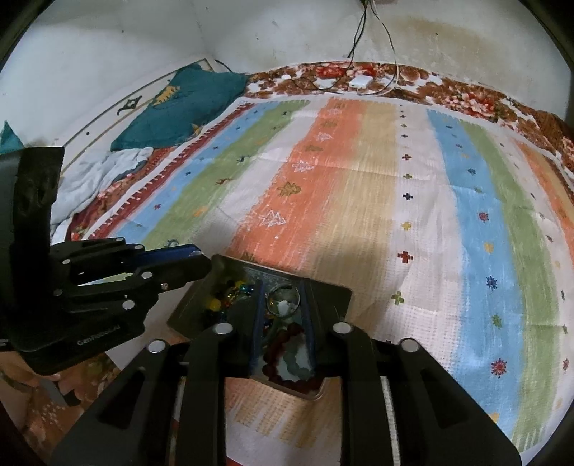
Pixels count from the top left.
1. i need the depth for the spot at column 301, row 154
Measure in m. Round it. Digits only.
0.42
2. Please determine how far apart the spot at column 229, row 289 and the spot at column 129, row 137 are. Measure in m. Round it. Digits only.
0.80
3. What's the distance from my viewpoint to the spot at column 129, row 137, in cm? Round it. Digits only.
63
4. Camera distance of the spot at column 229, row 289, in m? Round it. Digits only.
0.23
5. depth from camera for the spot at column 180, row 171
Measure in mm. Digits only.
494
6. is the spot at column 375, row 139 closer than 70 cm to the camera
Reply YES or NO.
YES
